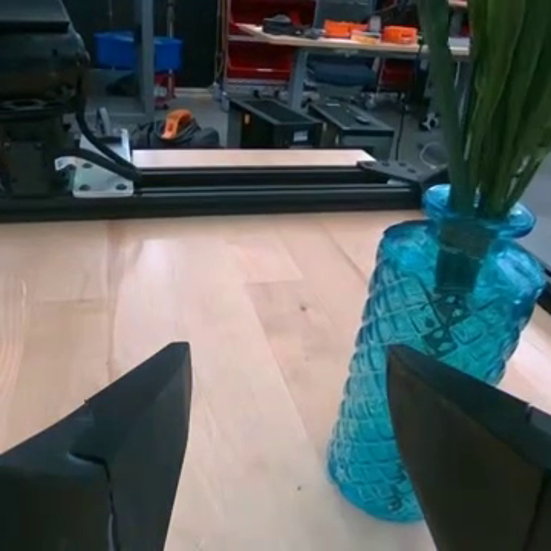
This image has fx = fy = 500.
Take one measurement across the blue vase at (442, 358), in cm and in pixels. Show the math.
True size ≈ 4.7 cm
Endpoints: (362, 320), (494, 383)
Apparent size = sqrt((494 - 362)^2 + (383 - 320)^2) = 146 px
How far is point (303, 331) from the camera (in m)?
0.309
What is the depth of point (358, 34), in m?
2.690
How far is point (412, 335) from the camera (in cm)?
15.8
